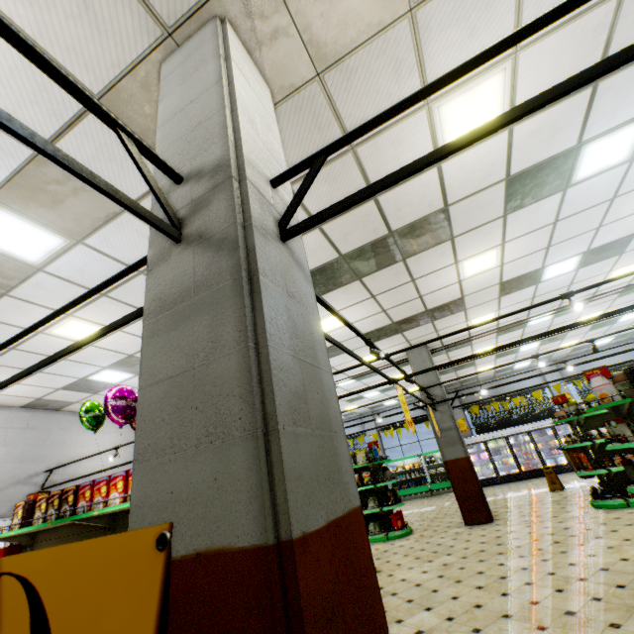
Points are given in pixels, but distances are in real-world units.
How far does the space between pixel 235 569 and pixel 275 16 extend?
354cm

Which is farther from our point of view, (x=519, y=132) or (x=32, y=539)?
(x=32, y=539)

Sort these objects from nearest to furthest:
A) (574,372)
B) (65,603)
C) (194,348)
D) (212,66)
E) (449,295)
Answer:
(65,603) < (194,348) < (212,66) < (449,295) < (574,372)

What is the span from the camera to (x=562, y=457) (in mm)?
14633

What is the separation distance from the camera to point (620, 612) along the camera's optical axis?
3158 mm

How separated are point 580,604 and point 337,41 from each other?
6.20m

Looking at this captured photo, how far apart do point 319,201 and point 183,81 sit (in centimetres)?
223

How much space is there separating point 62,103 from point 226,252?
2767 mm

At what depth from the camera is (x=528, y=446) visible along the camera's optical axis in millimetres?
15234

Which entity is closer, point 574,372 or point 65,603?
point 65,603

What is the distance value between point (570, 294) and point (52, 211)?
22.1 ft

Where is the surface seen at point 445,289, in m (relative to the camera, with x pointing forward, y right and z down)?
(7.29, 2.95, -0.63)

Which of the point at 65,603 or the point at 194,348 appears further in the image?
the point at 194,348

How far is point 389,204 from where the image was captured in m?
4.59

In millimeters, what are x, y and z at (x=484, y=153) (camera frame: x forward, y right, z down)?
(4109, 2177, -2125)

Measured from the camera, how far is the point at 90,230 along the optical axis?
4.00m

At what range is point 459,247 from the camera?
5879mm

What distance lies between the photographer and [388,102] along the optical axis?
3311 millimetres

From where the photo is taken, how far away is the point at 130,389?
228 inches

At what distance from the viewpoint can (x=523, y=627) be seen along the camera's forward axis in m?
3.26

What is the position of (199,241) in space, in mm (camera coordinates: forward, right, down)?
(1547, -573, -370)

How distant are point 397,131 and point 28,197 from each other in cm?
417

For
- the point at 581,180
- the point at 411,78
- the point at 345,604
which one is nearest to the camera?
the point at 345,604
